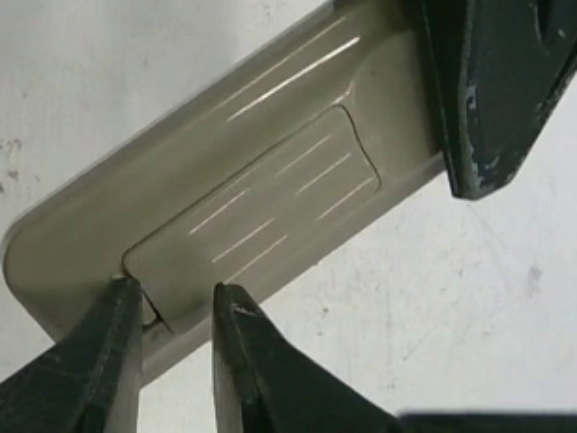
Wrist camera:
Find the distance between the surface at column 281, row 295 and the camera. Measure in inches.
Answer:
13.4 inches
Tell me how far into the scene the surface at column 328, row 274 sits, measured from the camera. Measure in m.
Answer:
0.360 meters
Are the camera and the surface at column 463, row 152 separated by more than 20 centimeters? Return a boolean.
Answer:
False
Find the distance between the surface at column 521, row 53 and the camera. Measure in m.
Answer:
0.154 meters
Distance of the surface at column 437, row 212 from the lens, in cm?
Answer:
41.4 centimeters
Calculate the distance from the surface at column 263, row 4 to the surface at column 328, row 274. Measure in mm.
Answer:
132 millimeters
